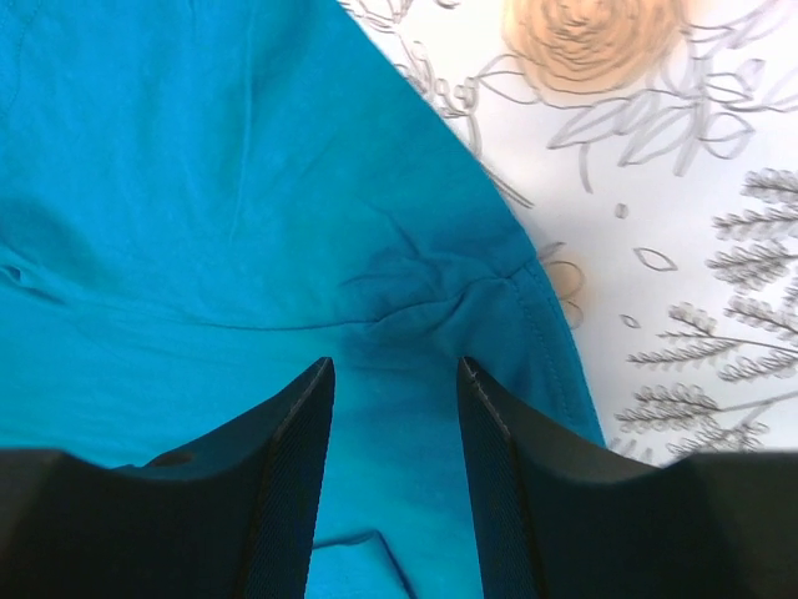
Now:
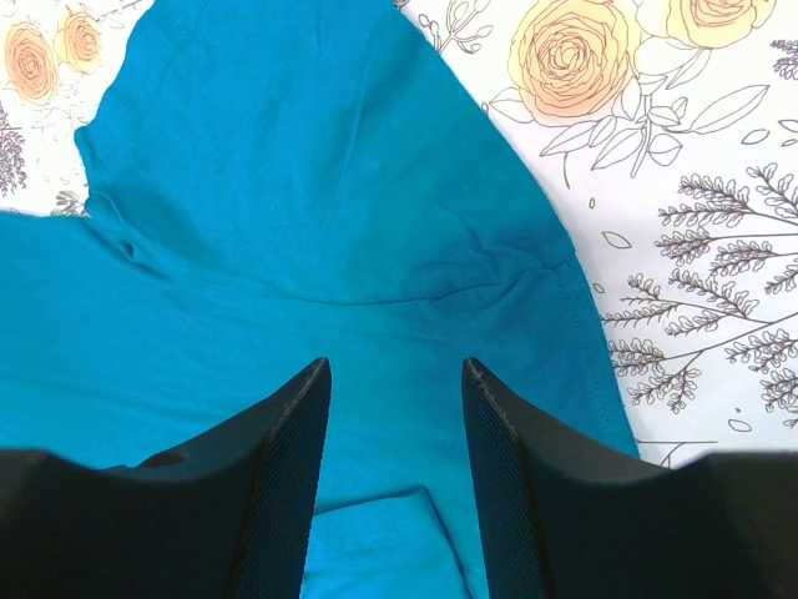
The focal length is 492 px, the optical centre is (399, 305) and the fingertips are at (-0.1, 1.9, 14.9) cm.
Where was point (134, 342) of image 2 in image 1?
[40, 376]
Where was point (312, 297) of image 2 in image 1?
[228, 323]
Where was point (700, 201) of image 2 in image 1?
[773, 206]
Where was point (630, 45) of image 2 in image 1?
out of view
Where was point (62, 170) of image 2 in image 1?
out of view
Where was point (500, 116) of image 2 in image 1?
[492, 95]
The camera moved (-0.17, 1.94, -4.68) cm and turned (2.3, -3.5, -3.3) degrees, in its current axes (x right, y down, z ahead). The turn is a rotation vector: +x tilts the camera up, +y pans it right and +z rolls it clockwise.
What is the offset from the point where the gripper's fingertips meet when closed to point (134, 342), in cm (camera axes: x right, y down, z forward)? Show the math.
Match in image 1: (40, 376)
Lens distortion: small
With the camera's turn undone = (40, 376) rotated by (-2.3, 3.5, 3.3) degrees = (78, 374)
Disparity in x = 78 − 134 = -56 px
Pixels from centre = 78 − 399 = -321 px
Depth = (focal length × move right − pixels from centre × move ahead) / disparity = (492 × (-0.17) − (-321) × (-4.68)) / (-56) = (-83.64 − 1502.28) / (-56) = -1585.92 / (-56) = 28.3 cm
Right of the camera ≈ -15.5 cm
Down from the camera ≈ 2.2 cm
Offset = (right, down, depth) − fingertips = (-15.5, 2.2, 28.3) − (-0.1, 1.9, 14.9) = (-15.4, 0.3, 13.4) cm
Is that point where the fingertips would close? no
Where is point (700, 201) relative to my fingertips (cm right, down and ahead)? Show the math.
Match in image 1: (773, 206)
Lens distortion: small
With the camera's turn undone = (773, 206) rotated by (-2.3, 3.5, 3.3) degrees = (825, 245)
Disparity in x = 825 − 700 = 125 px
Pixels from centre = 825 − 399 = 426 px
Depth = (focal length × move right − pixels from centre × move ahead) / disparity = (492 × (-0.17) − 426 × (-4.68)) / 125 = (-83.64 − (-1993.68)) / 125 = 1910.04 / 125 = 15.3 cm
Right of the camera ≈ 9.5 cm
Down from the camera ≈ -3.3 cm
Offset = (right, down, depth) − fingertips = (9.5, -3.3, 15.3) − (-0.1, 1.9, 14.9) = (9.6, -5.2, 0.4) cm
Is that point where the fingertips would close? no
